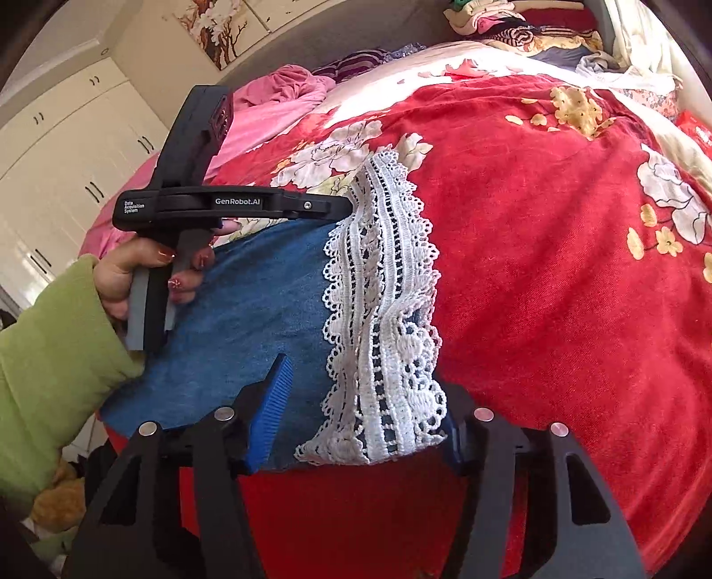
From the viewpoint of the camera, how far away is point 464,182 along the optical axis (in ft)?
0.501

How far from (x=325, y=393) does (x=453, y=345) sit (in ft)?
0.197

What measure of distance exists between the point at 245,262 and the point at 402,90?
0.452 meters

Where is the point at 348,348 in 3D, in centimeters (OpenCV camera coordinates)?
(-0.2, 2.5, 12.2)

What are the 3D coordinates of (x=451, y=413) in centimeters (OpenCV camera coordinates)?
(3.1, 3.8, 7.7)

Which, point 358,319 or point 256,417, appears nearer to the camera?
point 256,417

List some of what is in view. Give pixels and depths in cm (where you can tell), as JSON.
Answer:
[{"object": "pink quilt", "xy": [276, 106], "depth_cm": 81.9}, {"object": "white lace hem", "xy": [382, 303]}, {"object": "red flowered blanket", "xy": [556, 267], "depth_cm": 9.6}]

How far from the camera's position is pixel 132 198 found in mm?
124

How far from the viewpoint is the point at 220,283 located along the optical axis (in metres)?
0.214

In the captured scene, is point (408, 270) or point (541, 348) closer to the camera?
point (541, 348)

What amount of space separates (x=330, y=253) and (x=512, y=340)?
0.115m

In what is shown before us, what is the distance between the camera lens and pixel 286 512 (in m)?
0.096

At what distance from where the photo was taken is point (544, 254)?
0.102 metres

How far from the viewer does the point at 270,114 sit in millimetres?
803

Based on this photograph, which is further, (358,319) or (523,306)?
(358,319)

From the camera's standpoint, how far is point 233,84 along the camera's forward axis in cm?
162.2

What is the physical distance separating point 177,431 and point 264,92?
1346 mm

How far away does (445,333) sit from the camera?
11.0 centimetres
